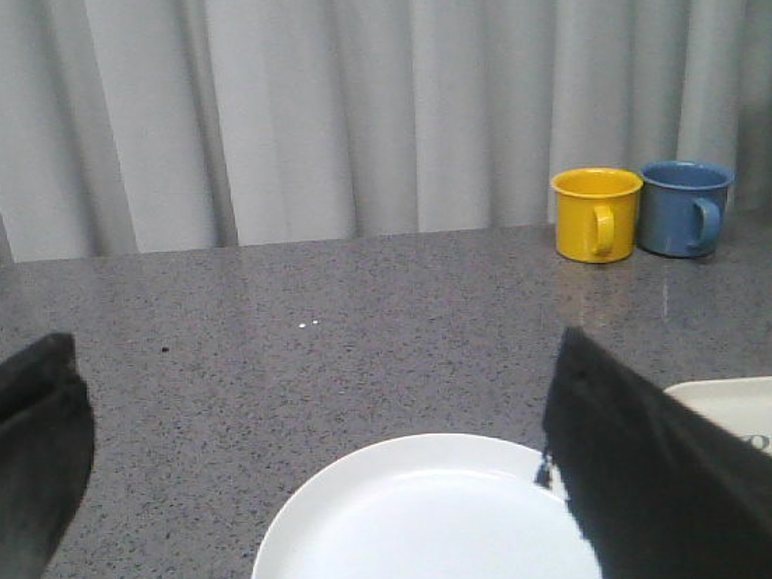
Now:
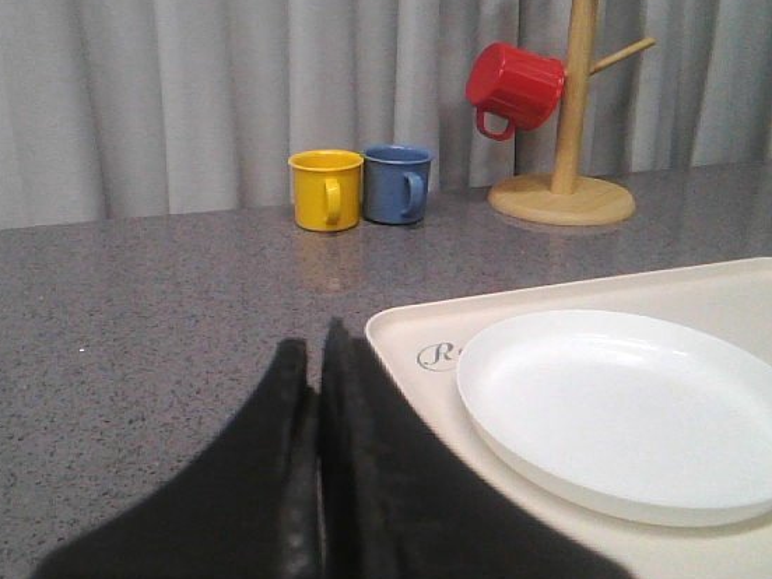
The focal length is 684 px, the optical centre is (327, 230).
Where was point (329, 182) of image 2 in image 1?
[600, 210]
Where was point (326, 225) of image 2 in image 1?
[594, 257]
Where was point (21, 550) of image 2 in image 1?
out of view
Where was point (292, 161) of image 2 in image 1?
[556, 183]
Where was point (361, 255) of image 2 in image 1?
[638, 296]
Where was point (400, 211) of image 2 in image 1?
[687, 243]
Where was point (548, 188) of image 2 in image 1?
out of view
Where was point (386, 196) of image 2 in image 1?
[670, 225]
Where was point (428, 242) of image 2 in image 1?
[724, 284]
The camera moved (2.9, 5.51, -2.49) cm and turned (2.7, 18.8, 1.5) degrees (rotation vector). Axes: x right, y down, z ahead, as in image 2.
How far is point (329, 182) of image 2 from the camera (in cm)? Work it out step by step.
In image 1: (600, 210)
Lens distortion: small
Corrected for the turn = (600, 210) rotated by (-2.7, -18.8, -1.5) degrees = (362, 239)
Shift in y = 239 - 182 = 57 px
Pixels from centre = 239 - 230 = 9 px
Depth = (focal length * move down - pixels from centre * move ahead) / shift = (684 * 5.51 - 9 * (-2.49)) / 57 = (3768.84 - (-22.41)) / 57 = 3791.25 / 57 = 66.5 cm
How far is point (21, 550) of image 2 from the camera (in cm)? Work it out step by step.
In image 1: out of view, so can't triangulate
Depth by eye: about 31.5 cm
